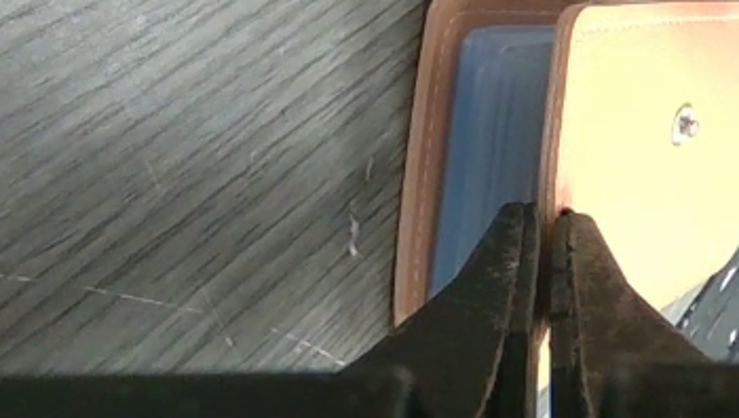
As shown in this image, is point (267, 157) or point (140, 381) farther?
point (267, 157)

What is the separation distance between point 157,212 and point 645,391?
10.1cm

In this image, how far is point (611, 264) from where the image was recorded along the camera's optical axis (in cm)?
11.0

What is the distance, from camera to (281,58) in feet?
0.44

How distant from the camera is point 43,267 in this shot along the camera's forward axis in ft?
0.39

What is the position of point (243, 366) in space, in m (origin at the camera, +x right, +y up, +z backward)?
(-0.018, -0.023, -0.147)

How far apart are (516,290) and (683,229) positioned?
0.10m

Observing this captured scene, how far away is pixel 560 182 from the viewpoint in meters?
0.14

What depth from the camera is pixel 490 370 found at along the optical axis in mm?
82

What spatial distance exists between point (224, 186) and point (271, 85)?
16 mm

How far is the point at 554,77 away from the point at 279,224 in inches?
1.84

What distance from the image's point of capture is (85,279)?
0.12 meters

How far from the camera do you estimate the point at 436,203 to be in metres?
0.16

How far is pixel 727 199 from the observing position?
0.21m

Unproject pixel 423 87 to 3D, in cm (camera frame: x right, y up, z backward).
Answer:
(0.9, 2.0, -15.4)

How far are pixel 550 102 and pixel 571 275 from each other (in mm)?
36

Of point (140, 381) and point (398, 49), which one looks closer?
point (140, 381)

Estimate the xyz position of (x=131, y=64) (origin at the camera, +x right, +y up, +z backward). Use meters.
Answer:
(-0.028, 0.018, -0.118)

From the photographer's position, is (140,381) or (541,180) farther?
(541,180)

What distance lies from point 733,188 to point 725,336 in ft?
0.35

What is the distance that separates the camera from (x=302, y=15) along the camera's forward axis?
0.14m
